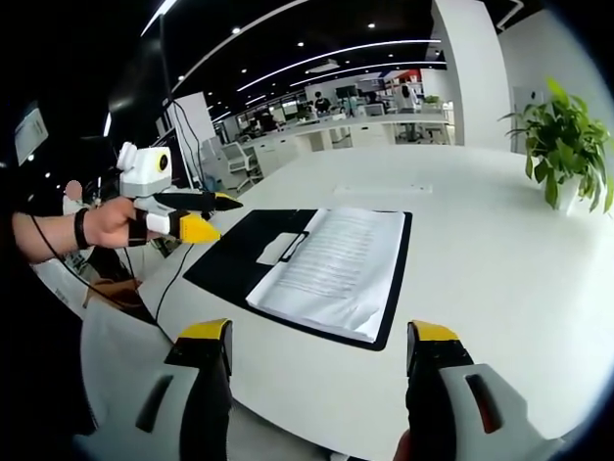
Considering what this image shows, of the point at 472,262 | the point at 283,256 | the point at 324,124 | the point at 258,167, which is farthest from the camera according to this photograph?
the point at 258,167

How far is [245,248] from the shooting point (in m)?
0.483

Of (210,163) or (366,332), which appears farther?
(210,163)

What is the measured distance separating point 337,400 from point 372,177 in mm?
631

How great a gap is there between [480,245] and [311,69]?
6.479 meters

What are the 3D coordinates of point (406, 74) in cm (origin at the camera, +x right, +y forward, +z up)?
(306.7, 457.0, 495.6)

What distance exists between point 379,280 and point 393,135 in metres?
3.241

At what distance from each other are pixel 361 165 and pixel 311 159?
0.391m

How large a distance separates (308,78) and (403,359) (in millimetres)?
6574

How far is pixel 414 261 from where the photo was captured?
307mm

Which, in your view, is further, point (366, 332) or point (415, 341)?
point (366, 332)

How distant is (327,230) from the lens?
0.424 m

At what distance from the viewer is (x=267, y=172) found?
3047mm

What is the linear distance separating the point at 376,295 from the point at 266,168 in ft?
9.924

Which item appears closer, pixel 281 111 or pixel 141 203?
pixel 141 203

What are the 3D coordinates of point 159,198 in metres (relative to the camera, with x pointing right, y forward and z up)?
(-0.205, 0.231, 0.046)

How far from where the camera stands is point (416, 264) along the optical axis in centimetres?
30.0

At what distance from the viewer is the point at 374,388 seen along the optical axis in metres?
0.168

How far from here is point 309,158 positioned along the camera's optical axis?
3.668 feet

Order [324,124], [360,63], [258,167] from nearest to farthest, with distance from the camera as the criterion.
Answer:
[324,124]
[258,167]
[360,63]

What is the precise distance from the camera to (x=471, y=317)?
0.189 metres

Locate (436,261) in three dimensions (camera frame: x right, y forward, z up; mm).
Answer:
(212, 290, -51)

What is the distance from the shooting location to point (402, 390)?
0.155 meters
